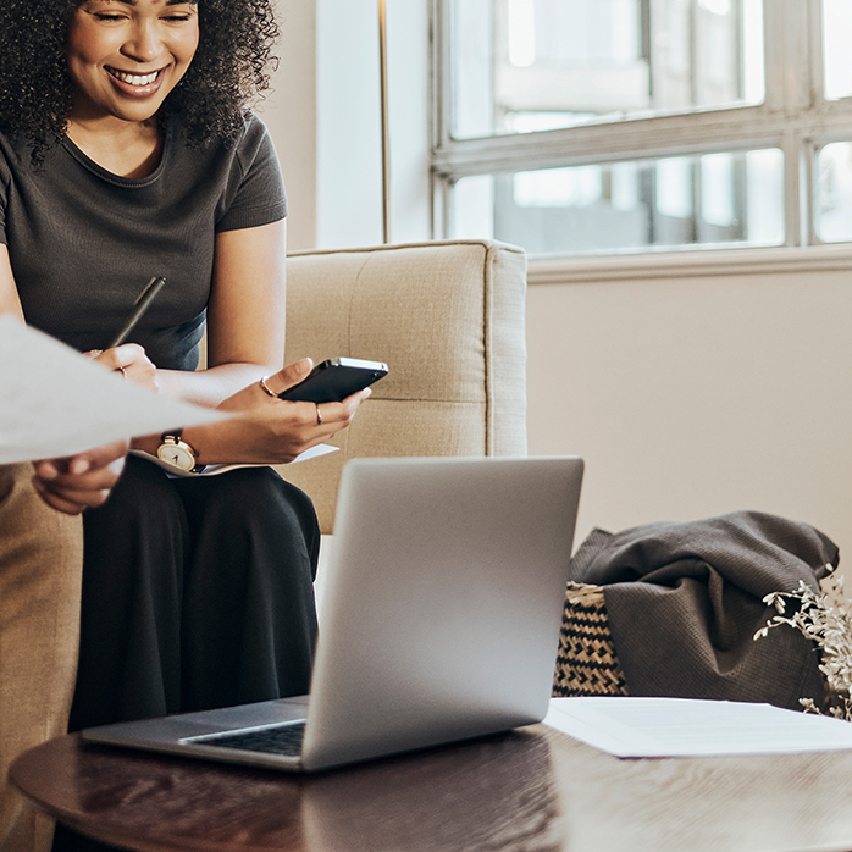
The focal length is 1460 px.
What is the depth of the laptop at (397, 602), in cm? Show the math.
Edge pixels: (94, 728), (524, 725)
Real span: about 26.8 cm
Apparent span = sqrt((524 - 94)^2 + (728 - 725)^2) = 430 px
Depth = focal length * real span / apparent span = 1460 * 26.8 / 430 = 91.0 cm
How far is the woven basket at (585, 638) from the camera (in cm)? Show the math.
Edge pixels: (590, 584), (590, 696)
Real span: about 15.0 cm
Apparent span = 696 - 584 = 112 px
Depth = focal length * real span / apparent span = 1460 * 15.0 / 112 = 195.5 cm
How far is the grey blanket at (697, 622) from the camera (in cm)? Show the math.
Edge pixels: (570, 562), (838, 562)
Real span: about 34.6 cm
Apparent span = 838 - 570 = 268 px
Depth = focal length * real span / apparent span = 1460 * 34.6 / 268 = 188.5 cm
